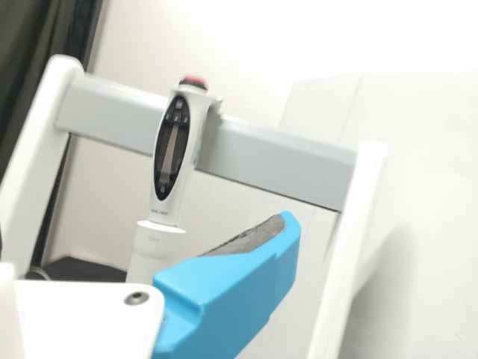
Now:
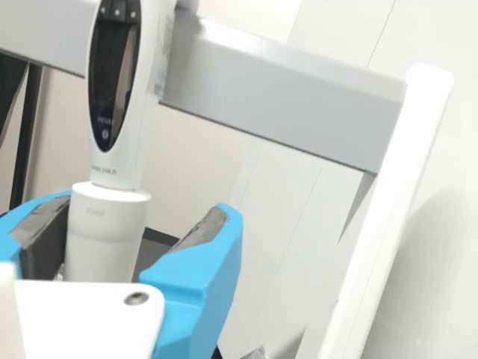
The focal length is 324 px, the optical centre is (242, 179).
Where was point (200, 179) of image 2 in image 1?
[210, 231]
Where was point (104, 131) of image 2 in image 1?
[162, 187]
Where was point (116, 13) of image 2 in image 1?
[175, 119]
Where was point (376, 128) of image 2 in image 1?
[339, 181]
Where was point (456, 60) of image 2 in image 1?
[399, 133]
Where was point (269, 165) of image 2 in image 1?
[272, 213]
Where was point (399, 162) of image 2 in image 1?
[355, 204]
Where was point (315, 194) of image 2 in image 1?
[309, 234]
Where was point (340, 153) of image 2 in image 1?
[316, 199]
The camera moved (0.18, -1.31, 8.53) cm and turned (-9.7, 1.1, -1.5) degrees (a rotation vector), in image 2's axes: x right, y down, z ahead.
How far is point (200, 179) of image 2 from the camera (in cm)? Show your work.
Match in image 1: (210, 231)
Lens distortion: small
Corrected for the turn = (210, 231) rotated by (9.7, -1.1, 1.5) degrees = (204, 175)
Parallax in x = 204 - 200 = 4 px, too small to triangulate
Depth by eye: about 99.8 cm
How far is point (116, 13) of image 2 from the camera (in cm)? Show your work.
Match in image 1: (175, 119)
Lens distortion: small
Corrected for the turn = (175, 119) rotated by (9.7, -1.1, 1.5) degrees = (167, 57)
Parallax in x = 167 - 116 = 51 px
Pixels from centre = 167 - 242 = -75 px
Depth = (focal length * move right - pixels from centre * move ahead) / parallax = (324 * 0.18 - (-75) * 8.53) / 51 = (58.32 - (-639.75)) / 51 = 698.07 / 51 = 13.7 cm
